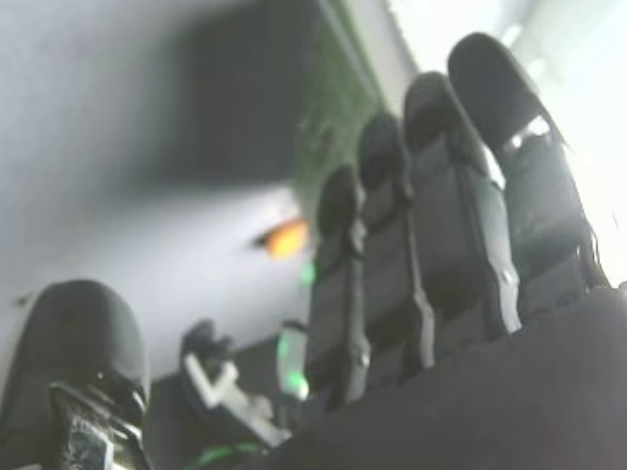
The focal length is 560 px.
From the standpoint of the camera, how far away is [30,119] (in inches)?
14.53

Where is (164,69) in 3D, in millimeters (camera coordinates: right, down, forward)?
(-95, -105, 382)

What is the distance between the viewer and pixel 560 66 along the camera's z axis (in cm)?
51.4

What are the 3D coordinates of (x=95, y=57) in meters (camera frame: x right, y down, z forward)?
(-0.127, -0.103, 0.354)

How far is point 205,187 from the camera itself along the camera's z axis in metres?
0.514

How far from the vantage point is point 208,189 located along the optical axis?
0.518 m

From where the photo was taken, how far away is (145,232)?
0.534 meters

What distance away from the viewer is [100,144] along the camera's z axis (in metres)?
0.414

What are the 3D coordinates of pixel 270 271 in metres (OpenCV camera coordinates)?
(-0.055, 0.048, 0.731)

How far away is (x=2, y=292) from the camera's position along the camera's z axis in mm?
516

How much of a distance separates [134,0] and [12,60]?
0.244 ft

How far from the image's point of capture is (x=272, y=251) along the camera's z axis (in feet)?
2.192

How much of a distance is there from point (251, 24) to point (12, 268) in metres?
0.289

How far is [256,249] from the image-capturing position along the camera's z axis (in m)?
0.663
